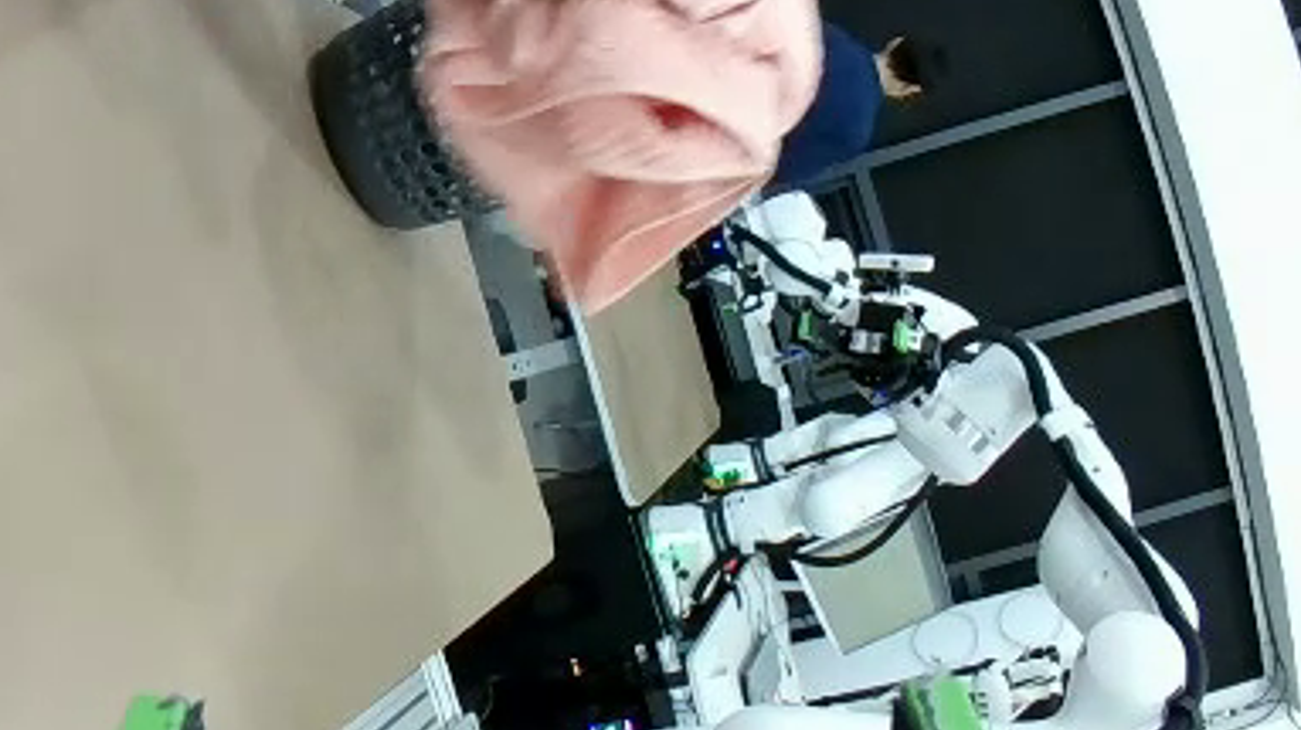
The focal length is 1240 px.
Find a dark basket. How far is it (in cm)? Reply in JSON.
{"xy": [399, 168], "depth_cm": 103.8}
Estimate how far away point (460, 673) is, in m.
2.356
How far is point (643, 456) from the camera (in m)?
2.308
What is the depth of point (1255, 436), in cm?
426.2
